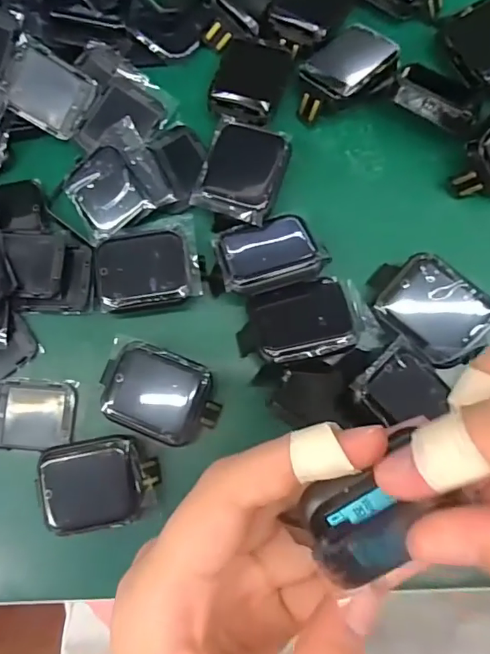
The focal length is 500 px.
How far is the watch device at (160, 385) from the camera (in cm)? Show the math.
Edges: (103, 373), (218, 417)
True size ≈ 5.4 cm
Apparent size = √((218 - 103)² + (417 - 373)²) = 123 px
Depth = focal length · true size / apparent size = 500 · 5.4 / 123 = 22.0 cm
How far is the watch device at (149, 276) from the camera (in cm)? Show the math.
Edges: (95, 271), (191, 271)
True size ≈ 4.3 cm
Apparent size = 191 - 95 = 96 px
Depth = focal length · true size / apparent size = 500 · 4.3 / 96 = 22.4 cm
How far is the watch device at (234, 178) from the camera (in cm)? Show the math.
Edges: (259, 127), (227, 217)
True size ≈ 4.4 cm
Apparent size = √((259 - 227)² + (217 - 127)²) = 96 px
Depth = focal length · true size / apparent size = 500 · 4.4 / 96 = 22.9 cm
